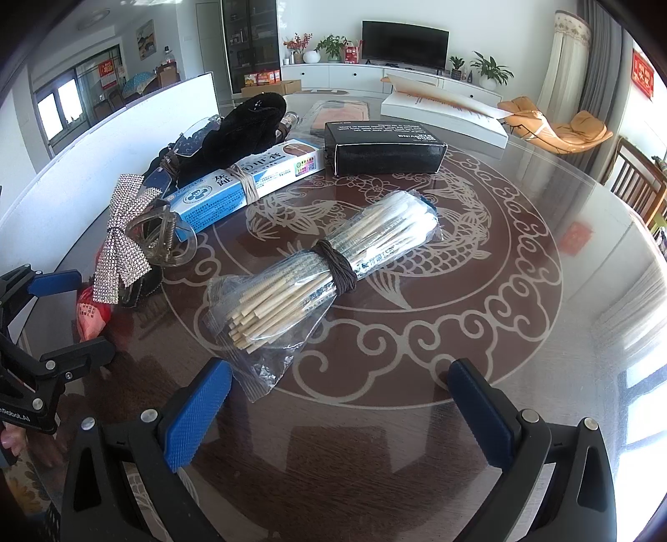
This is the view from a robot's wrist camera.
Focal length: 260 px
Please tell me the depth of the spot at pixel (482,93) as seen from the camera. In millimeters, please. Depth: 1701 mm.
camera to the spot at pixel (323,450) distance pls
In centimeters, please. The camera is 9.3 cm from the spot at pixel (323,450).
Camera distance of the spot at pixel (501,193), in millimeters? The spot at pixel (501,193) sits about 211 mm away.
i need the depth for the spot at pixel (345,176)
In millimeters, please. About 213 mm from the camera.
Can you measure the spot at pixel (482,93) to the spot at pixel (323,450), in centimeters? Best guess: 293.7 cm.
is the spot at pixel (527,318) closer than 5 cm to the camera No.
